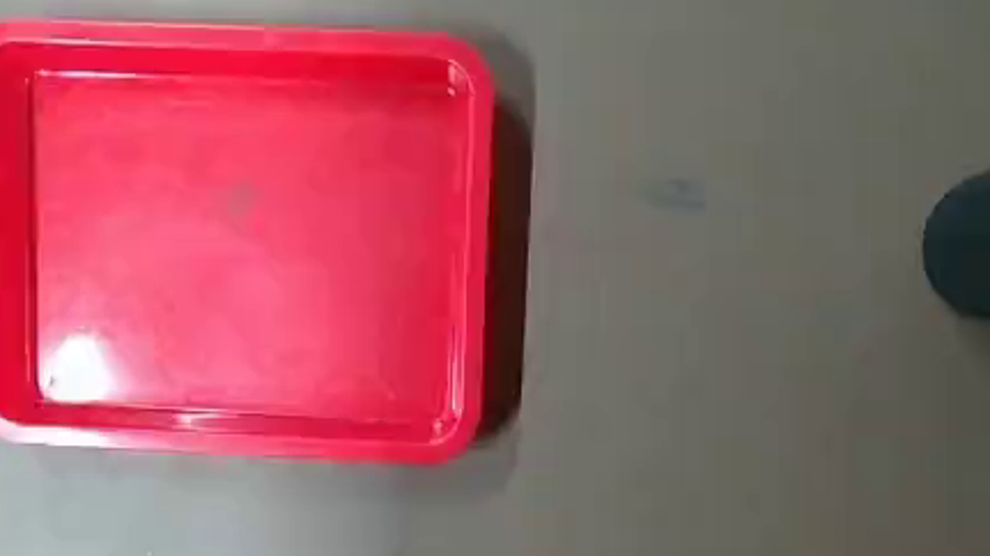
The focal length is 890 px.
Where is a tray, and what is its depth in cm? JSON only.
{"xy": [223, 226], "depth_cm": 57.8}
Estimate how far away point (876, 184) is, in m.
0.567
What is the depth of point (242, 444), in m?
0.565
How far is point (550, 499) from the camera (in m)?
0.594
